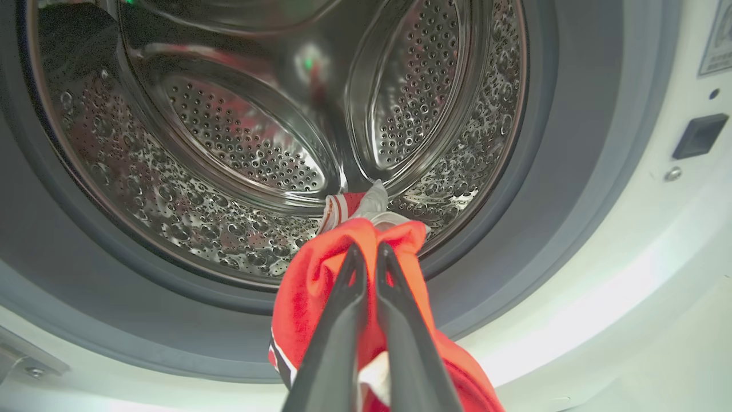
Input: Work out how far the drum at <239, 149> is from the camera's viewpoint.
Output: The depth is 43.1 cm.
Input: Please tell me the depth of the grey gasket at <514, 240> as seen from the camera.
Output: Roughly 16.9 cm from the viewpoint.
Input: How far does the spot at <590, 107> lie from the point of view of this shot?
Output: It's 11.2 cm away.
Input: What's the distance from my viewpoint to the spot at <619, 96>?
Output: Depth: 9.9 cm.
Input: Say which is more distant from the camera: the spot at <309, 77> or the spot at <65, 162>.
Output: The spot at <309, 77>, I'd say.
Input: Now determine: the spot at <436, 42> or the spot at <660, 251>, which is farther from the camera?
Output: The farther one is the spot at <436, 42>.
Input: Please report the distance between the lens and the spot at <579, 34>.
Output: Its depth is about 10.0 cm.
